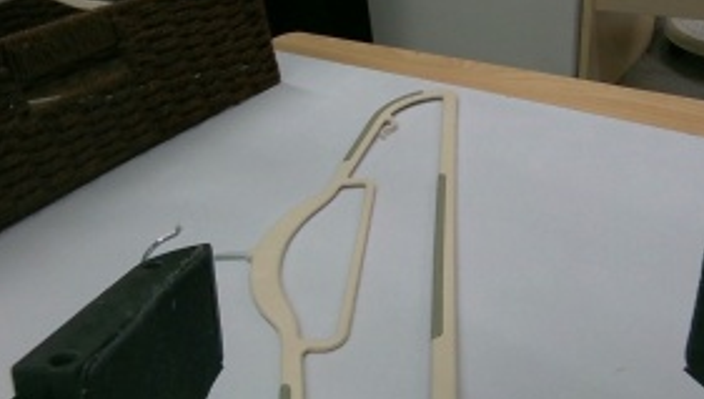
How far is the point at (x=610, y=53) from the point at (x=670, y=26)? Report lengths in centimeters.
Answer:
About 29.4 centimeters.
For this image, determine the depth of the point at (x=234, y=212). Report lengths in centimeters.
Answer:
40.1 centimeters from the camera.
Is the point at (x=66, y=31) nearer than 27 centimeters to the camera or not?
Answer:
nope
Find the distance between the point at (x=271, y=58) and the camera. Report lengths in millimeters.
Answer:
I'd say 565 millimeters.
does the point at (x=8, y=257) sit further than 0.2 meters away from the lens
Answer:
yep
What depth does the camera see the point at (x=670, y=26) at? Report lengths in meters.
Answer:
I'd estimate 1.676 meters.
